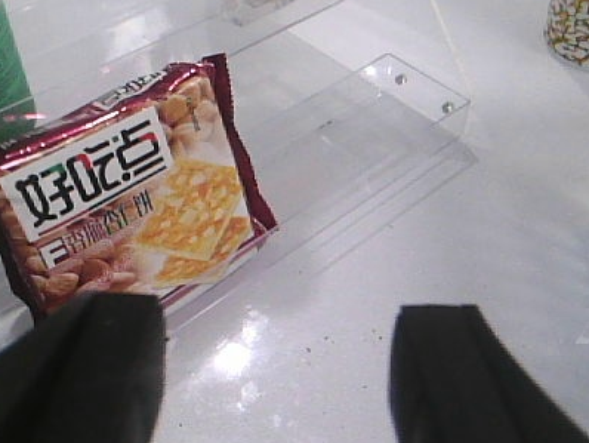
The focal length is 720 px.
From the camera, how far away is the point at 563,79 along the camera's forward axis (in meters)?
0.566

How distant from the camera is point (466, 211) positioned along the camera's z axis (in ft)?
1.557

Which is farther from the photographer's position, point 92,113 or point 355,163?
point 355,163

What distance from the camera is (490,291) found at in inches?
17.02

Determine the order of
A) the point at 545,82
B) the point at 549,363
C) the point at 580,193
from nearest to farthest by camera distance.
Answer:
the point at 549,363 < the point at 580,193 < the point at 545,82

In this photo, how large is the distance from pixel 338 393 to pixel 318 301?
0.193 ft

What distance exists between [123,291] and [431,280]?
0.181m

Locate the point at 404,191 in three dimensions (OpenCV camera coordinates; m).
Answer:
(0.074, -0.020, 0.487)

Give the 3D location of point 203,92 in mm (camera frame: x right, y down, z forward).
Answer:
(-47, -66, 369)

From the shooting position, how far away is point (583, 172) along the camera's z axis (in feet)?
1.633

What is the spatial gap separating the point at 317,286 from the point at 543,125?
0.223 meters

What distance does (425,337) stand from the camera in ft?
0.345

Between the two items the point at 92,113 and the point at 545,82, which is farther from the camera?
the point at 545,82

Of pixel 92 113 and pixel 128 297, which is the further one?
pixel 92 113

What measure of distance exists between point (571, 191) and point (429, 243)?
0.359ft

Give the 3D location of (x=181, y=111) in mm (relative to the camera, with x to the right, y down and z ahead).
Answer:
(-57, -55, 363)

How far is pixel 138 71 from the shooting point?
0.374m

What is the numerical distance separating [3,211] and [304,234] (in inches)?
7.60

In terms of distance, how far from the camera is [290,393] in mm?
387

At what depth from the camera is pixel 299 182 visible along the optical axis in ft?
1.614

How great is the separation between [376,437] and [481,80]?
0.312 m

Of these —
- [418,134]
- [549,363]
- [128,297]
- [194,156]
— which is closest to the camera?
[128,297]

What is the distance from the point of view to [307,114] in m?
0.541
